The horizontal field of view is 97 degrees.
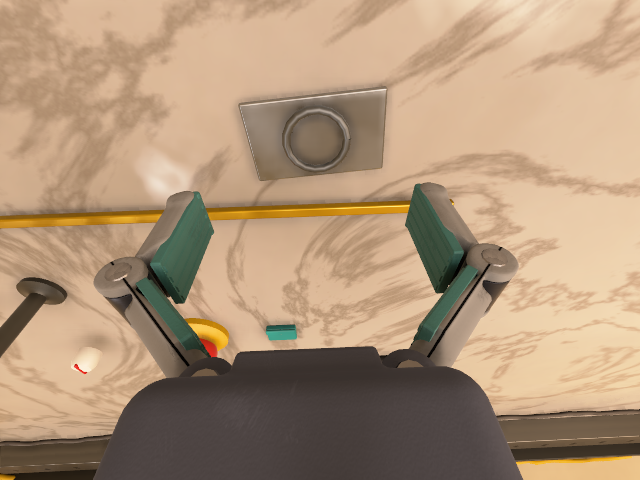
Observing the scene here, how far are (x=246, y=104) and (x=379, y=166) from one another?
0.350ft

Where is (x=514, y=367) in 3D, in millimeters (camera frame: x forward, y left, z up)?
(515, -356, -233)

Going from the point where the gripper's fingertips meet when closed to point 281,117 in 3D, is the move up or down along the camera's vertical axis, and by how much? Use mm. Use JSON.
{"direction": "up", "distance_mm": 69}

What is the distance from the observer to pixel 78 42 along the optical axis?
0.164 metres

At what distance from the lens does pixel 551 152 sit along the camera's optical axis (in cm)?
22.3

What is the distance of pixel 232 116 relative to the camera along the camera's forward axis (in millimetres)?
196

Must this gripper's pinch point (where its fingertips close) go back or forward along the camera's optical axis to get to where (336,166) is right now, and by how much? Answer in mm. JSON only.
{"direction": "forward", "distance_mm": 85}

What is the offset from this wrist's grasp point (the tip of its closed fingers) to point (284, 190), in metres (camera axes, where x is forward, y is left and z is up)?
(0.103, 0.025, 0.026)

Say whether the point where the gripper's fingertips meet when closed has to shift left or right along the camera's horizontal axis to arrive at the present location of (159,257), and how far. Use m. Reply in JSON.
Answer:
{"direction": "left", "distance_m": 0.050}

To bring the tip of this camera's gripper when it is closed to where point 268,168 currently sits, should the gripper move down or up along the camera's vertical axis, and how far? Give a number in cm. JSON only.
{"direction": "up", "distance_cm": 4.0}

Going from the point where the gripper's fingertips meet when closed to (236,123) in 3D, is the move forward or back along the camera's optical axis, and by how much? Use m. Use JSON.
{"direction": "forward", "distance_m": 0.064}

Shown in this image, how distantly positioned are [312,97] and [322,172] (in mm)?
56

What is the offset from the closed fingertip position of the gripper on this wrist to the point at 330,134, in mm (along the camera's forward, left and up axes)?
(68, -13, 61)

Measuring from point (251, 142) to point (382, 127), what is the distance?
9.5 centimetres

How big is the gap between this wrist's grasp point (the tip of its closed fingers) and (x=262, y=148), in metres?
0.097

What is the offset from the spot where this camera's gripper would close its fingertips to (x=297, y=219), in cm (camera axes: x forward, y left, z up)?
(12.5, 1.5, 0.3)

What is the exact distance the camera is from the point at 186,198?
0.120 meters

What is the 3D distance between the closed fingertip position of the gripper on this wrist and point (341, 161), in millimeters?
91

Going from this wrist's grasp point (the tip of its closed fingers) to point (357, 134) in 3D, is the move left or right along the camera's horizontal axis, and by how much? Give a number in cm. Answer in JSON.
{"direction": "right", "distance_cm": 3.2}

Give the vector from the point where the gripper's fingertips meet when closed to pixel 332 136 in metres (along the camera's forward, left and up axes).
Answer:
(0.069, -0.014, 0.059)
